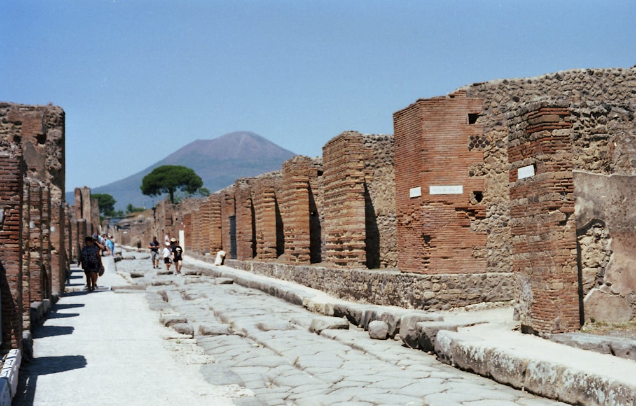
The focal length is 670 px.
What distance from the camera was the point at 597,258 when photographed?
7.41m

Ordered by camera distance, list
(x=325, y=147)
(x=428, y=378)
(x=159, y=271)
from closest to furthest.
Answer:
(x=428, y=378), (x=325, y=147), (x=159, y=271)

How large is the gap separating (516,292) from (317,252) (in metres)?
9.34

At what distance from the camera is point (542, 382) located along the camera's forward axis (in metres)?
5.33

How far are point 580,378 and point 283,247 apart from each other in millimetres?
14724

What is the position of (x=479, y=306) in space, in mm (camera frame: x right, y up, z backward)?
(2261, -1449, -9445)

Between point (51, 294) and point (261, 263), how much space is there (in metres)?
6.94

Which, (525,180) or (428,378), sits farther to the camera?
(525,180)

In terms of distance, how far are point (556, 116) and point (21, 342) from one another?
5.92 metres

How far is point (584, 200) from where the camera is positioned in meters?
7.31

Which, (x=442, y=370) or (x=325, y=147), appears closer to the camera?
(x=442, y=370)

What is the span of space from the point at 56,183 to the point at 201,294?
27.8ft

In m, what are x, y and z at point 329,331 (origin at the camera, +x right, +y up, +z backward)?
(0.15, -1.67, -8.71)

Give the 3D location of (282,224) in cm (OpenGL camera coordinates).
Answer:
(-103, -61, -1922)

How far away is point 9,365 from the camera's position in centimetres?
527

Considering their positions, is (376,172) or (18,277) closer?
(18,277)

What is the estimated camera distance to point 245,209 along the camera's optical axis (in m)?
21.0

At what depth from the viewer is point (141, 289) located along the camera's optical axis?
1573 centimetres

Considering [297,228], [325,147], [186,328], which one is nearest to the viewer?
[186,328]

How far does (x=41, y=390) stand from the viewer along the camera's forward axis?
5.41 metres

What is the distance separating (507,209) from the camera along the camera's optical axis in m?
10.1

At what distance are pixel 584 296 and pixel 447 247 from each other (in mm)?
2849

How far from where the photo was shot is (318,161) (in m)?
16.7
